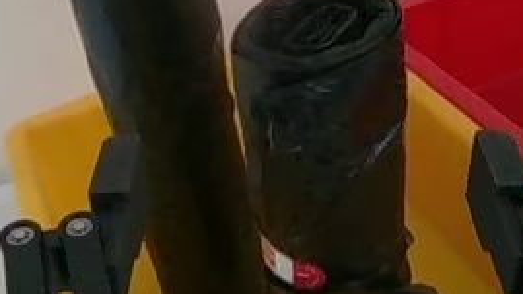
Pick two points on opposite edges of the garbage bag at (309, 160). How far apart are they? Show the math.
Actual size ≈ 4.4 cm
Edges: (248, 169), (406, 146)
Size in pixels = sqrt((406 - 248)^2 + (169 - 146)^2) = 160 px
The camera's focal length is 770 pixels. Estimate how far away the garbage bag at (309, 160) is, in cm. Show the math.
Distance from the camera = focal length * actual size / size in pixels = 770 * 4.4 / 160 = 21.2 cm
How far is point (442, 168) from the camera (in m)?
0.331
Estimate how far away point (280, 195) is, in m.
0.208
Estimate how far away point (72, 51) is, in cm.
43.6
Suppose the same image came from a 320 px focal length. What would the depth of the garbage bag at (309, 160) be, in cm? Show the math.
Distance from the camera = focal length * actual size / size in pixels = 320 * 4.4 / 160 = 8.8 cm
